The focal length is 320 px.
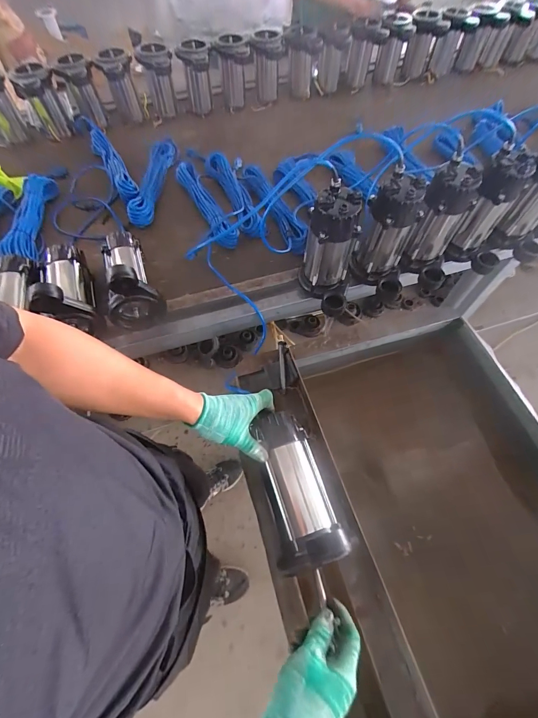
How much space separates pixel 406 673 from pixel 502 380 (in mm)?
542

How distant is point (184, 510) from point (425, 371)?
0.589 m

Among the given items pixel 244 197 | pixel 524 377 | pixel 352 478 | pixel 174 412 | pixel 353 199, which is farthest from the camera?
pixel 524 377

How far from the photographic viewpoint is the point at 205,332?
762 millimetres

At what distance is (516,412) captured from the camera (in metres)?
0.665

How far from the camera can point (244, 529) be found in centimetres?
124.4

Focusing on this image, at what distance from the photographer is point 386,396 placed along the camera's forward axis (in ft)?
2.558

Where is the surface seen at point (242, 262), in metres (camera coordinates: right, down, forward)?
(-0.072, -0.256, 0.860)

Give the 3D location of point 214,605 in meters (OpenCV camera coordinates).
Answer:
(-0.182, 0.825, 1.085)

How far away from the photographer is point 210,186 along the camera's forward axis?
94.9 centimetres

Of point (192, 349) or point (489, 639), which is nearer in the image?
point (489, 639)

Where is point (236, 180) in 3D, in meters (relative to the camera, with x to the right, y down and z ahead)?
(-0.093, -0.512, 0.927)

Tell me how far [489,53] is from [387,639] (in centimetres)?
191.9

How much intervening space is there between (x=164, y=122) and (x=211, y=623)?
69.01 inches

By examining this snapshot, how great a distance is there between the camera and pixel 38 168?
3.713ft

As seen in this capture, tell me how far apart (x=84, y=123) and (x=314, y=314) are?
1.159 meters

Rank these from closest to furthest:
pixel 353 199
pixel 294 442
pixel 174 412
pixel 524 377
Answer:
pixel 174 412, pixel 294 442, pixel 353 199, pixel 524 377

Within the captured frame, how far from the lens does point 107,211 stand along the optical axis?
0.877 metres

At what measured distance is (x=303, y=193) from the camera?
0.875 meters

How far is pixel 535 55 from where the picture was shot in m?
1.314

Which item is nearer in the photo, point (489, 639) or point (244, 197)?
point (489, 639)

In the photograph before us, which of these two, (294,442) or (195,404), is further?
(294,442)

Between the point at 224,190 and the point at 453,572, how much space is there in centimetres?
111.1
